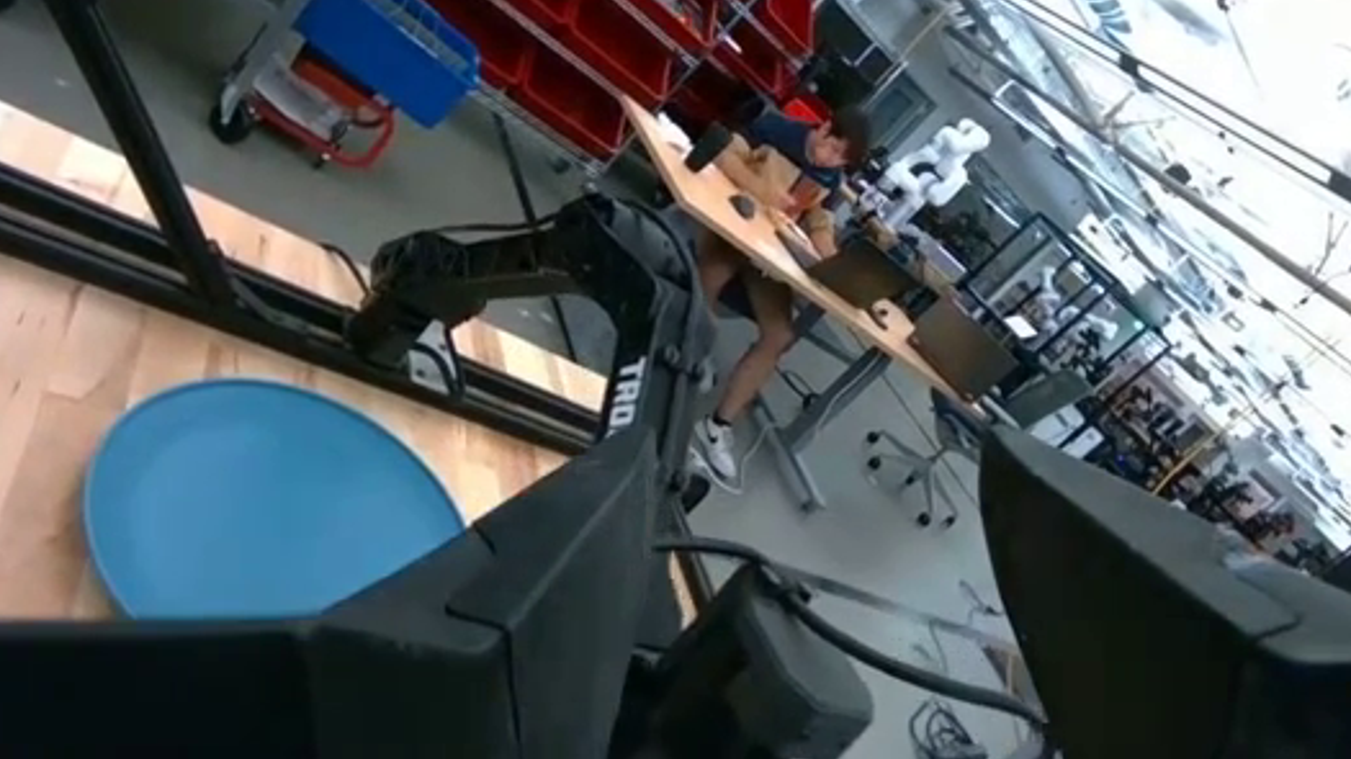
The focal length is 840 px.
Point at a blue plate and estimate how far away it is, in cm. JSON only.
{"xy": [261, 505], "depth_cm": 56.5}
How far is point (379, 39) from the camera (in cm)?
235.7
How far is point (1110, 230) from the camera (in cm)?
513.2
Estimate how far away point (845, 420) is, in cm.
455.5
